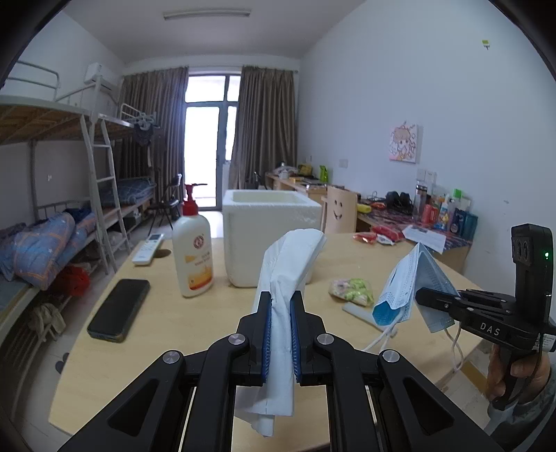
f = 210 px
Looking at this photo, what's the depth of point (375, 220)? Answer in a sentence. I'd estimate 0.99 meters.
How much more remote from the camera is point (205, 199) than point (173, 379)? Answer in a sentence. Point (205, 199) is farther by 3.71 meters.
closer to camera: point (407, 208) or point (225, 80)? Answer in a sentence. Point (407, 208) sits closer.
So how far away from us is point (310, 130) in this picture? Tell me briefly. Roughly 2.98 meters from the viewpoint.
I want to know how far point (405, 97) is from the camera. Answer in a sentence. I'd say 1.17 meters.
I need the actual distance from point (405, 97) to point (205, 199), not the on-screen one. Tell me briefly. approx 3.52 meters
